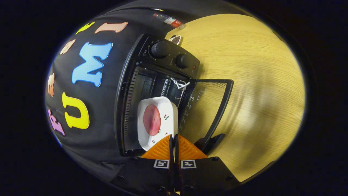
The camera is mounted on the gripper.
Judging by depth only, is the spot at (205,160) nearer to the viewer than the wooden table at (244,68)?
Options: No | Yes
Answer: Yes
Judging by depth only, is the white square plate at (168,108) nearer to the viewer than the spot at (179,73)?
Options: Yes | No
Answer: Yes
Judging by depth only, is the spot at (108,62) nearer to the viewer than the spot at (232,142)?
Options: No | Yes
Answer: No
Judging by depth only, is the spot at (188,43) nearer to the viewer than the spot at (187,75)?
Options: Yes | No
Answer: No
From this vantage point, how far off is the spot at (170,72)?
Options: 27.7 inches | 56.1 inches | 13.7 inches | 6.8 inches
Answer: 6.8 inches
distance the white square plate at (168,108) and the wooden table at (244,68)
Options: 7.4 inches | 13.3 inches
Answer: 7.4 inches
